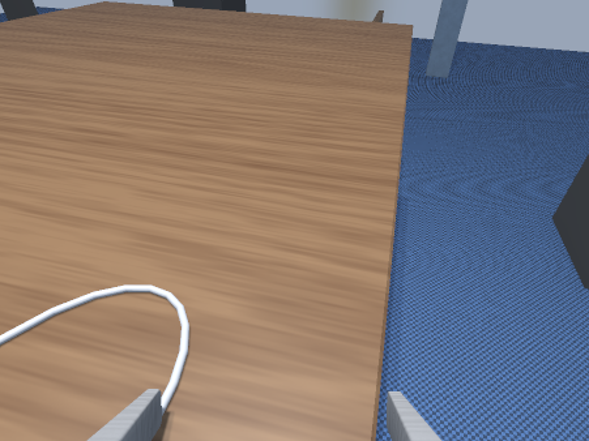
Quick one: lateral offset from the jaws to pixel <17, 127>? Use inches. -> 10.4 in to the left
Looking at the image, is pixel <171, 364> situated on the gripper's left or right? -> left
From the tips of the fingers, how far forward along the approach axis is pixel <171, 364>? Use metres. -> about 0.026 m
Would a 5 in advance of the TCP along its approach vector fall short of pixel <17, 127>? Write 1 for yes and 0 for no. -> 1
